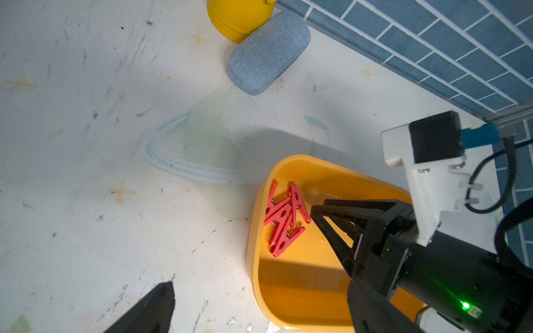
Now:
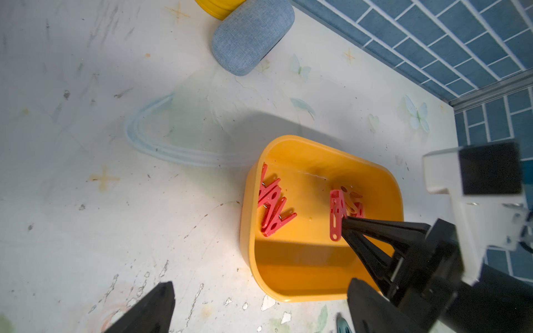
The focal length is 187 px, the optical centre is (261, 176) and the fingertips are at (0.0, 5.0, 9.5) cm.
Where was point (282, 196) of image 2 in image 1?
[291, 214]
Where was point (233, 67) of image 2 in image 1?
[247, 87]
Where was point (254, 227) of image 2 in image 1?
[259, 244]
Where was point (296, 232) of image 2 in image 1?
[305, 253]
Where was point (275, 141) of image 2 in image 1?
[286, 159]
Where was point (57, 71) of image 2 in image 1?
[89, 94]
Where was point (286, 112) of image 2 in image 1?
[300, 129]
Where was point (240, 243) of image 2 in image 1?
[246, 261]
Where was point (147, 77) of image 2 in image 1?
[167, 97]
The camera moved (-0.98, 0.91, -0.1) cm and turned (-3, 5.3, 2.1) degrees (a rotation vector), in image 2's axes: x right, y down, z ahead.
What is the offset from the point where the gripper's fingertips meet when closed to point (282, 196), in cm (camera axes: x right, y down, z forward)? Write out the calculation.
In image 1: (291, 214)
Lens distortion: small
With the camera's turn undone = (291, 214) rotated by (3, -5.3, -2.1) degrees = (274, 203)
Parallax in x = 274 − 282 = -8 px, too small to triangulate
Depth by eye ≈ 26.9 cm
Right of the camera ≈ 3.0 cm
Down from the camera ≈ 2.7 cm
Offset = (right, down, depth) − fingertips = (3.0, 2.7, 26.9) − (0.0, 5.0, 9.5) = (3.0, -2.3, 17.4) cm
Between the fingers? no
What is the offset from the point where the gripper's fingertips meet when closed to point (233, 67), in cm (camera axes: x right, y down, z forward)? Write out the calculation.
In image 1: (247, 87)
Lens distortion: small
With the camera's turn undone = (247, 87) rotated by (3, -5.3, -2.1) degrees = (225, 74)
Parallax in x = 225 − 233 = -8 px, too small to triangulate
Depth by eye ≈ 24.4 cm
Right of the camera ≈ -3.6 cm
Down from the camera ≈ -13.4 cm
Offset = (right, down, depth) − fingertips = (-3.6, -13.4, 24.4) − (0.0, 5.0, 9.5) = (-3.6, -18.4, 14.9) cm
Between the fingers? no
